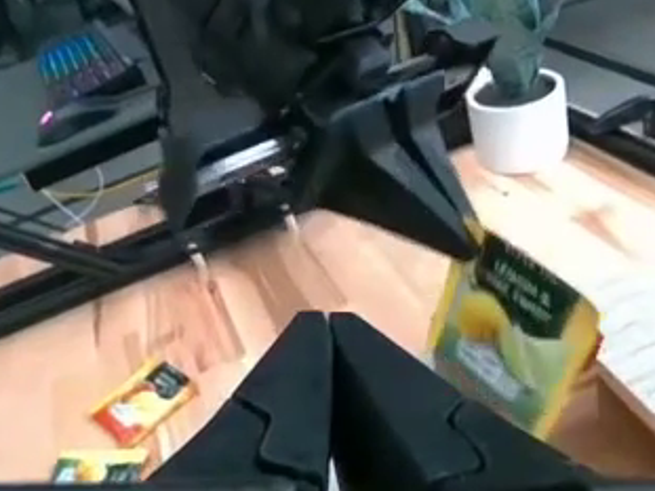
Of pixel <536, 211> and pixel <380, 352>, the shallower in depth is pixel <380, 352>.
Of pixel <649, 108> and pixel <464, 228>, the shallower in depth is pixel <464, 228>.
Of pixel <28, 388> and pixel <443, 325>, the shallower in depth is pixel <443, 325>.
Measured from the camera, pixel <325, 161> is 11.1 inches away.
